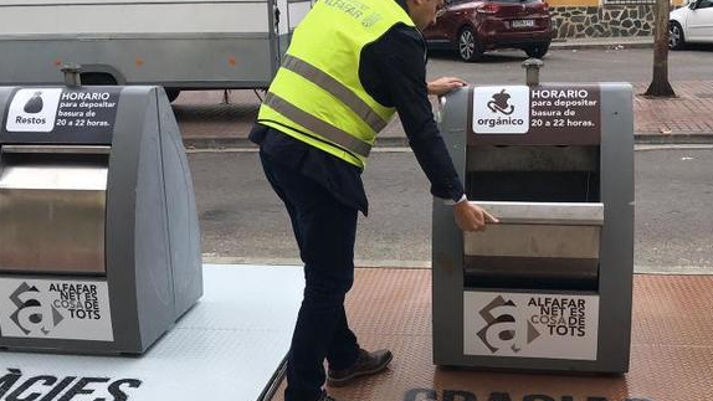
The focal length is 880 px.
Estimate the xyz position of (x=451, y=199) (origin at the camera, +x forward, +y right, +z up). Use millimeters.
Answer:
(3220, 351, 4)

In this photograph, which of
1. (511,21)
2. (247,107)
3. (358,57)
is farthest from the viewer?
(511,21)

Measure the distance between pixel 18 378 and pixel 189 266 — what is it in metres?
1.04

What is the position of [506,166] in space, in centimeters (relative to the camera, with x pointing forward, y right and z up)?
(388, 67, 15)

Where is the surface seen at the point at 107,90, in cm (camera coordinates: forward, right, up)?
(414, -116, 52)

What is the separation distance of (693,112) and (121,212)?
8.77 m

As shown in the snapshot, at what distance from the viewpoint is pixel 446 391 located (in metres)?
3.71

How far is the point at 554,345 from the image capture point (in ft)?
12.2

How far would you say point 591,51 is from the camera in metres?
20.0

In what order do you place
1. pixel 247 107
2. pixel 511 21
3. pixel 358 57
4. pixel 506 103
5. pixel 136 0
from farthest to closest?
pixel 511 21, pixel 247 107, pixel 136 0, pixel 506 103, pixel 358 57

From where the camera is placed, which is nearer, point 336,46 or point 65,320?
point 336,46

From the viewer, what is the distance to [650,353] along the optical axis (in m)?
4.03

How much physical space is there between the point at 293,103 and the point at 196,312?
188 cm

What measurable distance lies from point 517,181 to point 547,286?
504 mm

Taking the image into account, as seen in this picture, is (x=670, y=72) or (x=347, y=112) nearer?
(x=347, y=112)

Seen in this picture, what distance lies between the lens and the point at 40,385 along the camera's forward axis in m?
3.89

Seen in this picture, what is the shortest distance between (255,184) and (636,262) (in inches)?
156

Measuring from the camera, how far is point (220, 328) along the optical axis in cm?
449

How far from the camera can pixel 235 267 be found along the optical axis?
548cm

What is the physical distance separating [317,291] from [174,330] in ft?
4.62

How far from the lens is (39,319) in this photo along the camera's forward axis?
4.14m

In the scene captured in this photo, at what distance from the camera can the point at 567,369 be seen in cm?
376
